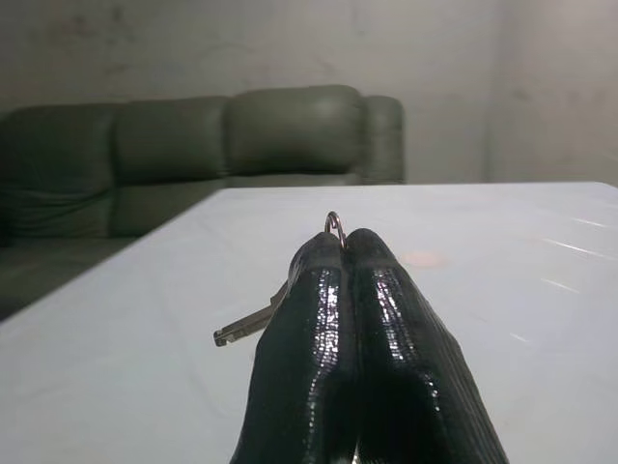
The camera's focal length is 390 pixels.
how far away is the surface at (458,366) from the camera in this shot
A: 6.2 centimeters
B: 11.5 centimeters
A: 6.2 centimeters
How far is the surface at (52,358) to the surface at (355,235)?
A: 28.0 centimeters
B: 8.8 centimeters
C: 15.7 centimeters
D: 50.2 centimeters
A: 28.0 centimeters
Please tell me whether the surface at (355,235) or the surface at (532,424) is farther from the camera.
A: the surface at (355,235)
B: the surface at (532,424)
B: the surface at (532,424)
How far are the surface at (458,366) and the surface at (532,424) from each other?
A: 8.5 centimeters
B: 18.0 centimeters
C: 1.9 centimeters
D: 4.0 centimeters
B: 18.0 centimeters
